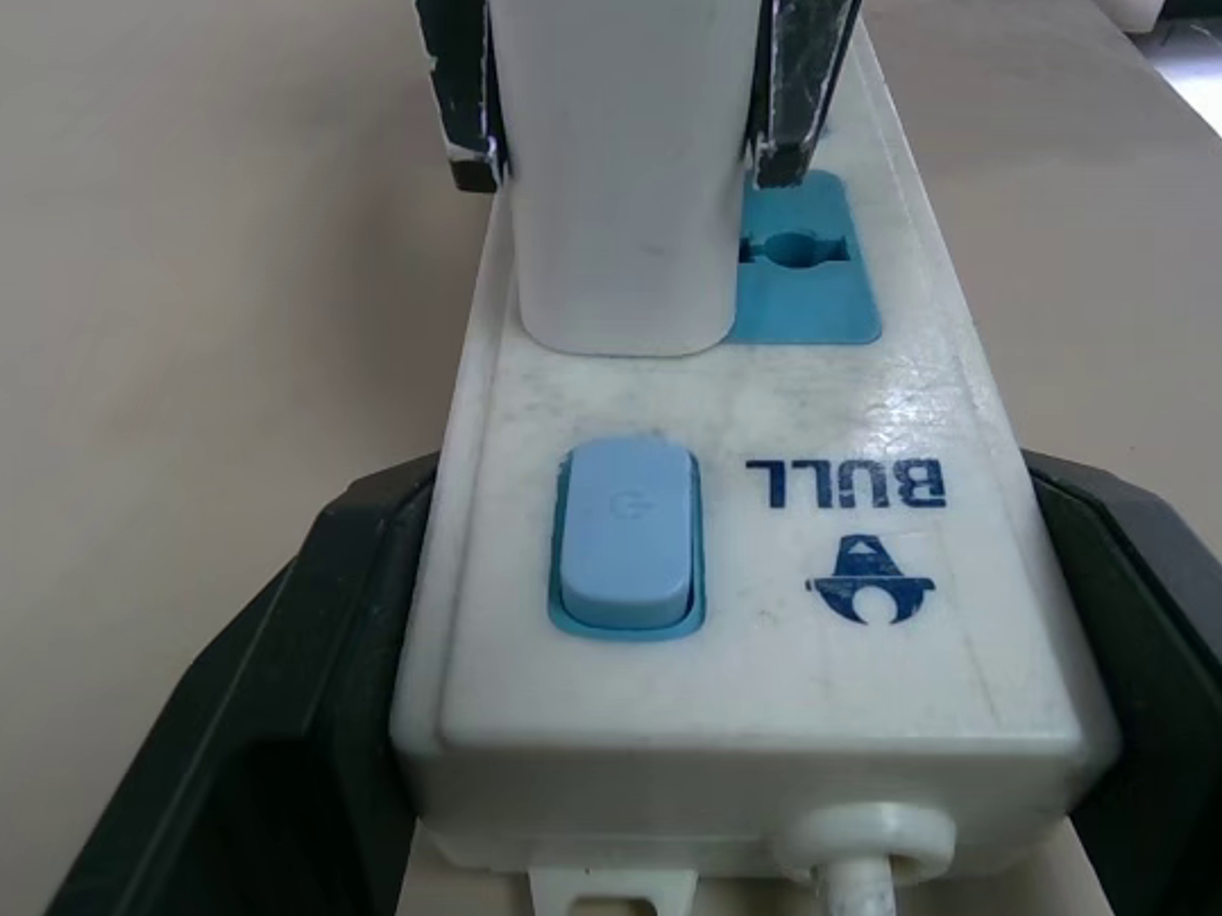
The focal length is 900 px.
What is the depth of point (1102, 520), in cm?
7.7
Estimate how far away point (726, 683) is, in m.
0.071
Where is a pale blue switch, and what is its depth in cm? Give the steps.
Pixel: (624, 563)
Edge pixels: (563, 533), (694, 533)
Size in pixels = 694 - 563 = 131 px
True size ≈ 1.1 cm
Distance from the camera = focal length * true size / size in pixels = 900 * 1.1 / 131 = 7.6 cm
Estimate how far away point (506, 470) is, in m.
0.085
